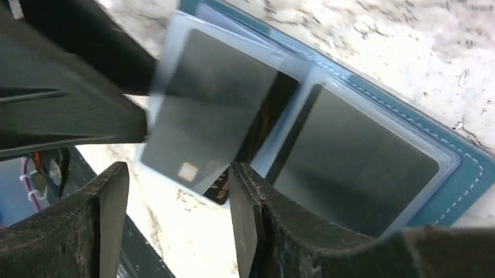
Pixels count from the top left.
The camera sees the card holder at <467, 175> at a depth of 11.1 cm.
With respect to the gripper tips, the lateral displacement of the card holder at <467, 175> is 9.3 cm right.
